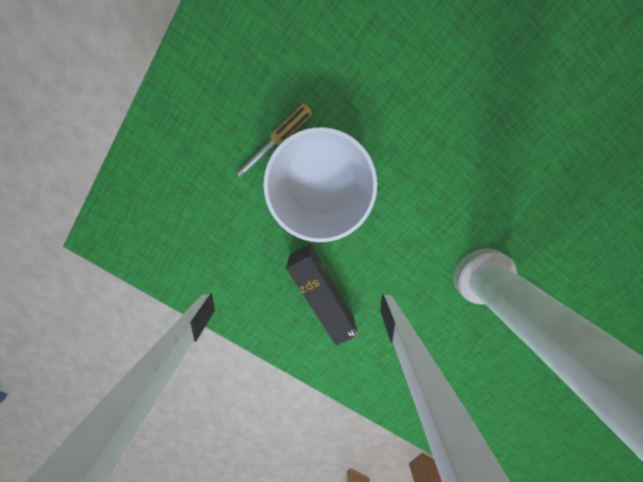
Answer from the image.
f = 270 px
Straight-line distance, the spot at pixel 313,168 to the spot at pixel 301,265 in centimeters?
~13.6 cm.
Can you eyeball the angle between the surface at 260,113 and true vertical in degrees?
~90 degrees.
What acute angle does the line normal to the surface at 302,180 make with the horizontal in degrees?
~90 degrees.
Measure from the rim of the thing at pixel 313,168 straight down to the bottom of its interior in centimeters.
~7.1 cm.
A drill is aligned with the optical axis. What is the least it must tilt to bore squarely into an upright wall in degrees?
~71 degrees.
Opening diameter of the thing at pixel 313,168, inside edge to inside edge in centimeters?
~12.3 cm.
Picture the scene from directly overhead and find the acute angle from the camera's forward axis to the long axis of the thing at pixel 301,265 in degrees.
~26 degrees.
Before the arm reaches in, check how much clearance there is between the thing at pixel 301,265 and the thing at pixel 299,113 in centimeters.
~13.4 cm.
